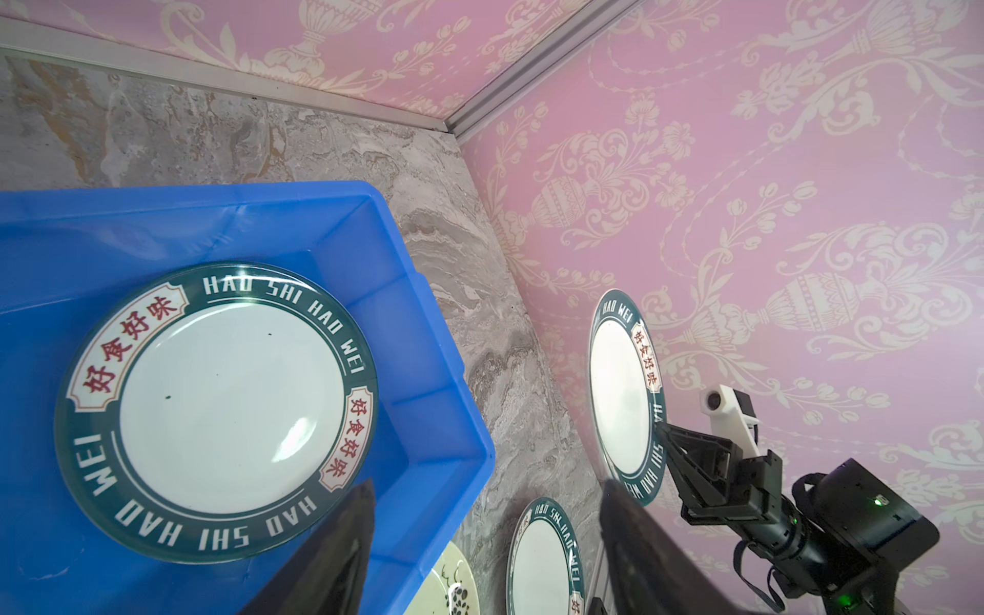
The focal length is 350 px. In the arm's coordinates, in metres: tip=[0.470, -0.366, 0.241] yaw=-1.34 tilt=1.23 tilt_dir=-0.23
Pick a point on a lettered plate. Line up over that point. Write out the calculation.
Lettered plate: at (220, 395)
Spot straight below the gripper: (216, 516)
Gap right in the image ≈ -0.017 m
Gap up in the image ≈ 0.063 m
Image right, in the arm's axes = (cos(yaw), sin(yaw)) = (cos(-1.34), sin(-1.34)) = (0.229, -0.973)
Image up, in the arm's axes = (-sin(yaw), cos(yaw)) = (0.973, 0.229)
Move = gap right × image right + gap up × image up = -0.017 × (0.229, -0.973) + 0.063 × (0.973, 0.229) = (0.057, 0.031) m
Goal = tip + move = (0.470, -0.366) + (0.057, 0.031) = (0.527, -0.335) m
Length of the move = √(0.057² + 0.031²) = 0.065 m
Lined up before moving (within 0.02 m)? 0.065 ≥ 0.02, so no
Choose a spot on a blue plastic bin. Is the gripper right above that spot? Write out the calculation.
Blue plastic bin: at (87, 244)
Spot straight below the gripper: (216, 516)
Gap right in the image ≈ -0.100 m
Gap up in the image ≈ 0.098 m
Image right, in the arm's axes = (cos(yaw), sin(yaw)) = (cos(-1.34), sin(-1.34)) = (0.229, -0.973)
Image up, in the arm's axes = (-sin(yaw), cos(yaw)) = (0.973, 0.229)
Move = gap right × image right + gap up × image up = -0.100 × (0.229, -0.973) + 0.098 × (0.973, 0.229) = (0.072, 0.120) m
Goal = tip + move = (0.470, -0.366) + (0.072, 0.120) = (0.542, -0.246) m
Length of the move = √(0.072² + 0.120²) = 0.140 m
Lined up (within 0.02 m)? 0.140 ≥ 0.02, so no
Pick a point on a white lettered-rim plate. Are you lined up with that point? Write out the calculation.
White lettered-rim plate: at (623, 366)
Spot straight below the gripper: (216, 516)
Gap right in the image ≈ 0.259 m
Gap up in the image ≈ 0.119 m
Image right, in the arm's axes = (cos(yaw), sin(yaw)) = (cos(-1.34), sin(-1.34)) = (0.229, -0.973)
Image up, in the arm's axes = (-sin(yaw), cos(yaw)) = (0.973, 0.229)
Move = gap right × image right + gap up × image up = 0.259 × (0.229, -0.973) + 0.119 × (0.973, 0.229) = (0.175, -0.225) m
Goal = tip + move = (0.470, -0.366) + (0.175, -0.225) = (0.645, -0.591) m
Length of the move = √(0.175² + (-0.225)²) = 0.285 m
Lined up (within 0.02 m)? 0.285 ≥ 0.02, so no
